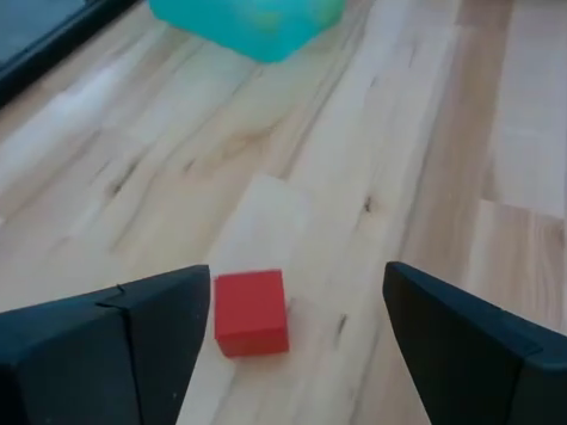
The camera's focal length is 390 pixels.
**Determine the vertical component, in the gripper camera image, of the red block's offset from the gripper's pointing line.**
0.038 m down

